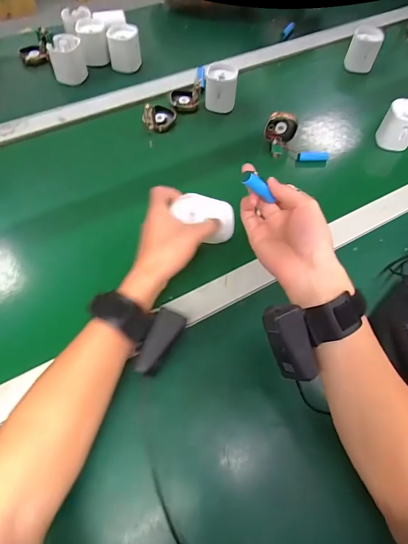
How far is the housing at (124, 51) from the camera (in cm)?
71.5
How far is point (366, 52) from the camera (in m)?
0.728
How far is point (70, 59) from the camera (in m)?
0.652
